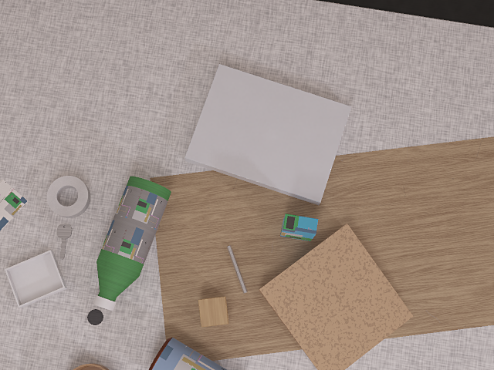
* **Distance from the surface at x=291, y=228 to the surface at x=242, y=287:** 0.129 m
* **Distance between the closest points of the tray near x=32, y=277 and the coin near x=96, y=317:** 0.049 m
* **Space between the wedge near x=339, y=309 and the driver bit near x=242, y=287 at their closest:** 0.017 m
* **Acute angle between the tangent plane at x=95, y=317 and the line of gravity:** 90°
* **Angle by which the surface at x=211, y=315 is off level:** 0°
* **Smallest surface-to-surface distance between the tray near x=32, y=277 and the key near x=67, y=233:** 0.006 m
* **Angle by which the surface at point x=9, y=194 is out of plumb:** 90°
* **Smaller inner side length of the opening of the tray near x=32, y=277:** 0.056 m
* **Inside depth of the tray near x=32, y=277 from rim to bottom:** 0.012 m
